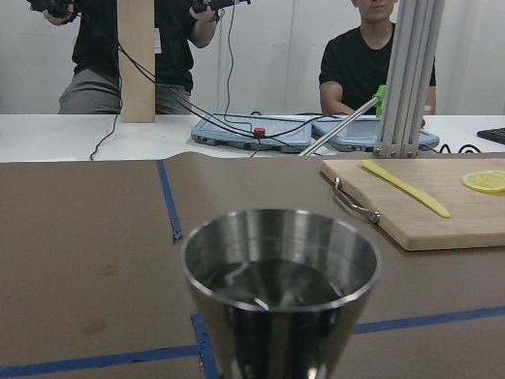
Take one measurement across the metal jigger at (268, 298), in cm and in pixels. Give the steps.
Actual size ≈ 4.1 cm
Edge pixels: (194, 298), (365, 298)
Apparent size = 365 - 194 = 171 px
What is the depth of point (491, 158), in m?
0.828
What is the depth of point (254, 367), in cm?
10.6
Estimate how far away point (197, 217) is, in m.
0.521
